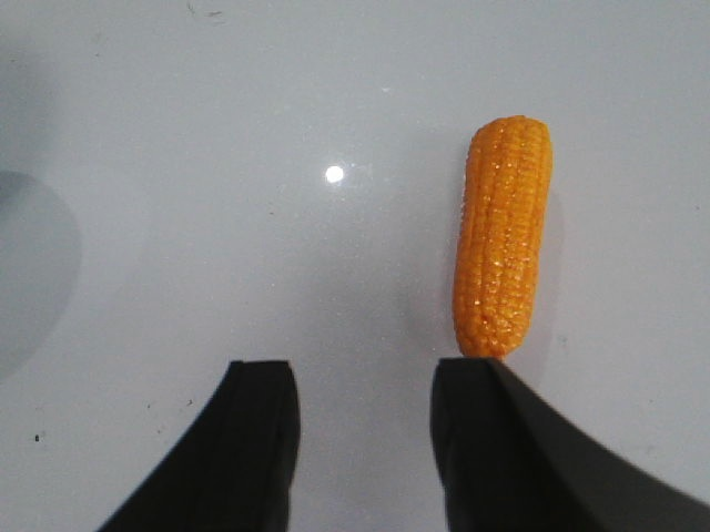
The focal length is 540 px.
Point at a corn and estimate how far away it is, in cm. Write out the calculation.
Location: (508, 165)
Edges: (460, 232), (541, 241)
Span in the image = sqrt((541 - 460)^2 + (241 - 232)^2) = 81 px
True span: about 3.9 cm
Depth = focal length * true span / span in the image = 540 * 3.9 / 81 = 26.0 cm
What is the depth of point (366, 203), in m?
0.330
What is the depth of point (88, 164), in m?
0.372
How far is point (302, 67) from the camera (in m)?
0.378
